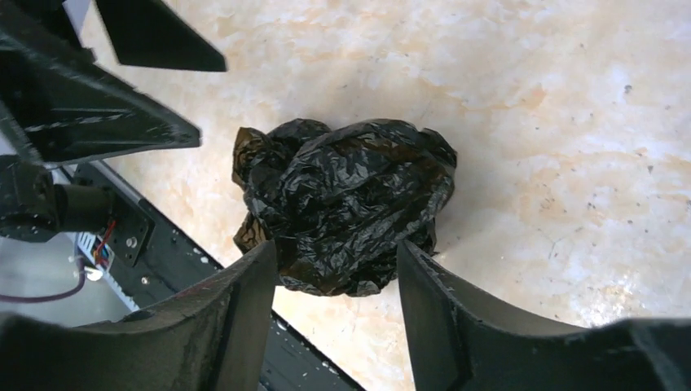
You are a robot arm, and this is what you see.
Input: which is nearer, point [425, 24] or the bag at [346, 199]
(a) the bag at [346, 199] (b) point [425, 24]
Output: (a)
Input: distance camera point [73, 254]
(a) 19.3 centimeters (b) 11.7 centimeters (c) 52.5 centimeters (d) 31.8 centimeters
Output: (c)
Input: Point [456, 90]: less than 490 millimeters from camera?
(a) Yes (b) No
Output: (a)
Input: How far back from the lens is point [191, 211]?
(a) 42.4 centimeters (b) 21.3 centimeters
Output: (a)
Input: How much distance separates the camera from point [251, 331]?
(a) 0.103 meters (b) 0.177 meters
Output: (a)
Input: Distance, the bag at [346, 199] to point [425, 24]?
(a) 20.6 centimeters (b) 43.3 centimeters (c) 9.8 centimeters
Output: (a)
